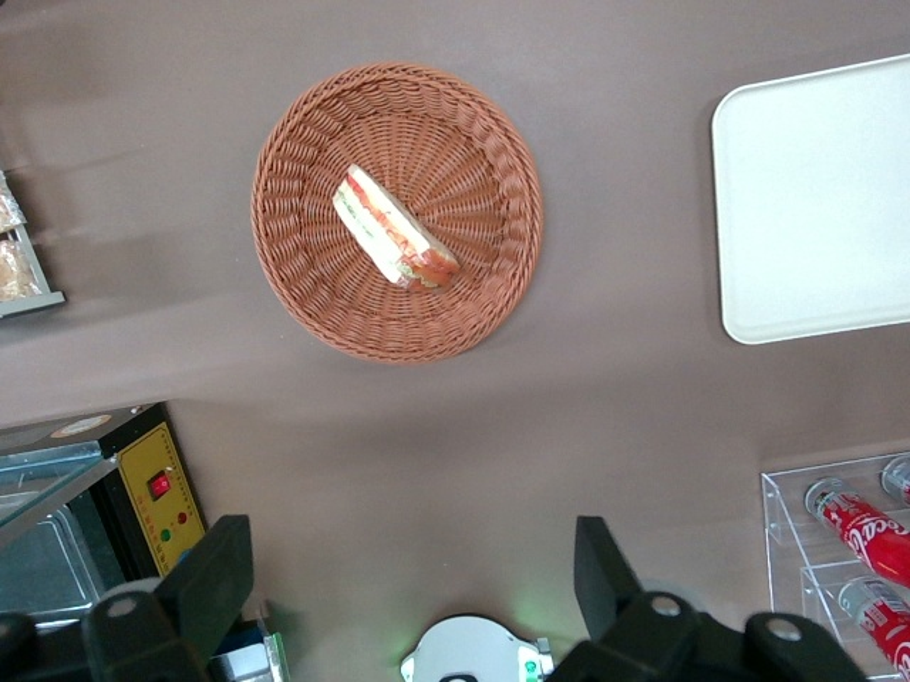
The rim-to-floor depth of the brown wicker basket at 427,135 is 5.6cm.
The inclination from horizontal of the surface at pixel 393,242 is 8 degrees.
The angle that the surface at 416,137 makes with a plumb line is 87 degrees.
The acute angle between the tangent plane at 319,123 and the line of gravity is 36 degrees.
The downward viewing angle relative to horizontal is 75 degrees.
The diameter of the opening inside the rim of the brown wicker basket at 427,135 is 27.5cm.
